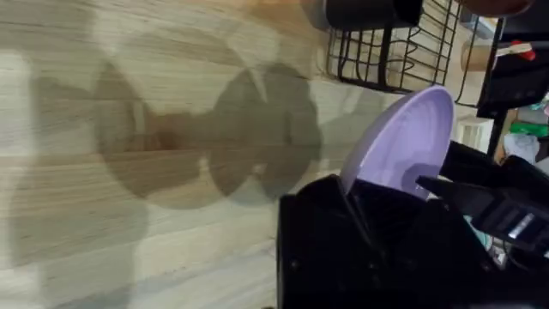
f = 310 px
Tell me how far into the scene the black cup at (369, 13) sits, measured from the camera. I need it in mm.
325 millimetres or so.

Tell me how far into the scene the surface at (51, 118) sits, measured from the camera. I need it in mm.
248 millimetres or so.

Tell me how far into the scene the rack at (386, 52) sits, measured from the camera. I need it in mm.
364 millimetres or so.

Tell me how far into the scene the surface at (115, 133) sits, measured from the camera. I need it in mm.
281 millimetres or so.

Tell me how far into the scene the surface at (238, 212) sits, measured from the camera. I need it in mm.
395 millimetres or so.

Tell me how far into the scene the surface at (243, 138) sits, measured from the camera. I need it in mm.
375 millimetres or so.

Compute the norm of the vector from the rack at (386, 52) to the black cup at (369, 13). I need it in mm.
~58 millimetres

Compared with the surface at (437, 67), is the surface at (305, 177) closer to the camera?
yes

